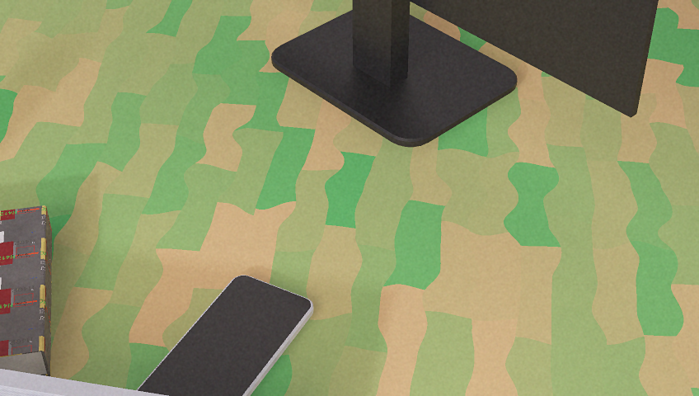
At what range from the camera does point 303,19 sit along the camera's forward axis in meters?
1.272

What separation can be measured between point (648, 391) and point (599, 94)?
261 millimetres

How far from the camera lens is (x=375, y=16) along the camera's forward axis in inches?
44.04

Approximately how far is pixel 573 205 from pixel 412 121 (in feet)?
0.591

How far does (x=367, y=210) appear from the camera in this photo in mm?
1025

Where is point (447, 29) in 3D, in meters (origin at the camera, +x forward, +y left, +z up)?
(1.254, -0.107, 0.184)

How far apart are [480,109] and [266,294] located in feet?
1.072

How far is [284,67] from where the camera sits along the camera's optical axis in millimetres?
1183

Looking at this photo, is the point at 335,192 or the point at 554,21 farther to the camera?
the point at 335,192

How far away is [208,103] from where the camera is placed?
3.779 feet

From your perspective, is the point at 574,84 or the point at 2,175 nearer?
the point at 574,84

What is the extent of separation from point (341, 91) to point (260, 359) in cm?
35.9

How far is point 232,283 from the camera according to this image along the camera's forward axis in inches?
37.20

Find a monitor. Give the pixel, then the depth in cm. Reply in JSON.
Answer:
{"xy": [459, 72], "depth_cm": 117.3}

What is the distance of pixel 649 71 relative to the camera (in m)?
1.190

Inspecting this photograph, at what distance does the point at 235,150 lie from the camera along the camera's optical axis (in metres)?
1.093

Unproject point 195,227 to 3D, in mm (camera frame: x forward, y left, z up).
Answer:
(1010, 135, -26)

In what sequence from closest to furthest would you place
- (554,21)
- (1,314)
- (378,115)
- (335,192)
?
(1,314) < (554,21) < (335,192) < (378,115)
